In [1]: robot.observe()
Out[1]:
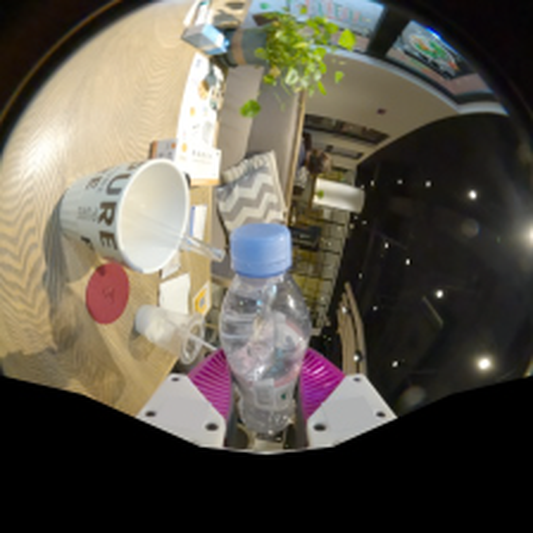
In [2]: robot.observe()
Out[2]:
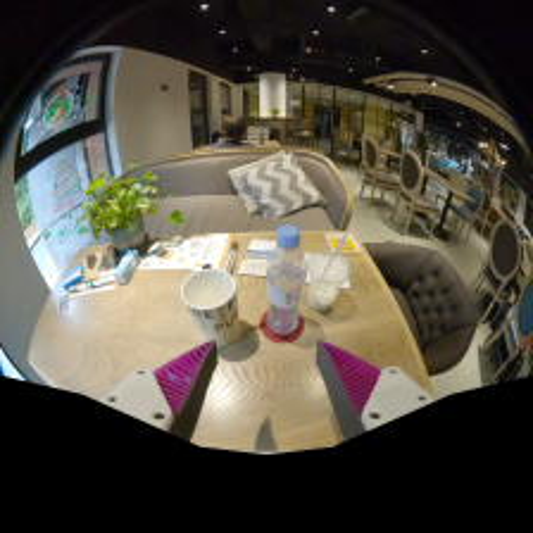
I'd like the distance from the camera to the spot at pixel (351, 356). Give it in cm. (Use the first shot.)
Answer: Estimated at 407 cm.
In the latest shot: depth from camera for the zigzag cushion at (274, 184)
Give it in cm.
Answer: Approximately 119 cm.
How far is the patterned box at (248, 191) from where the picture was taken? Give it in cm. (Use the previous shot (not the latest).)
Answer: It's about 108 cm away.
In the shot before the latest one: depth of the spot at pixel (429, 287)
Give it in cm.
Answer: The camera is 234 cm from the spot at pixel (429, 287).
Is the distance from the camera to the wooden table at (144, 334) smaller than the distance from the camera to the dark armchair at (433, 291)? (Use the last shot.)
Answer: yep
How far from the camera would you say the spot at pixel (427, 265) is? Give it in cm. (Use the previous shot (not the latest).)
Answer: About 246 cm.
